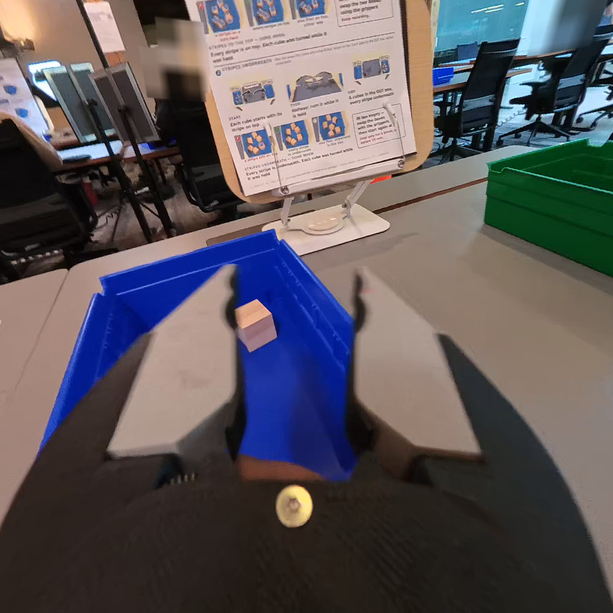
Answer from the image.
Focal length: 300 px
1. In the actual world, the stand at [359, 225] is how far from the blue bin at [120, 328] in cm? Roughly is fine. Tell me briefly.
45cm
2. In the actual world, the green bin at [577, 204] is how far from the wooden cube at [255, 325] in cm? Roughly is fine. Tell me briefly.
43cm
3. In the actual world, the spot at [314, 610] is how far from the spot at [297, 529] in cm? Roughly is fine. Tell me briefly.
1cm
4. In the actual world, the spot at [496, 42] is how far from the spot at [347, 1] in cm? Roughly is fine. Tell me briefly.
296cm
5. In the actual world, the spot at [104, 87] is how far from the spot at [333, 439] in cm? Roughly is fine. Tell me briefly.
178cm
